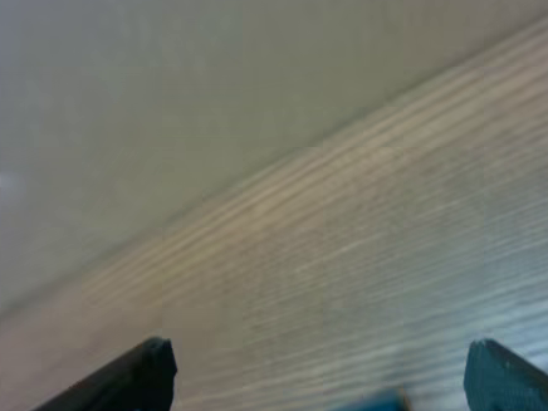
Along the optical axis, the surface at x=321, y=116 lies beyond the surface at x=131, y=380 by seven inches.
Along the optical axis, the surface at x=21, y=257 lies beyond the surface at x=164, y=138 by four inches.
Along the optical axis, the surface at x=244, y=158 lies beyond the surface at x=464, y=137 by three inches.
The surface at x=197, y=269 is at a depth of eleven inches.
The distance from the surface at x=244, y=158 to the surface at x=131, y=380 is eight inches.
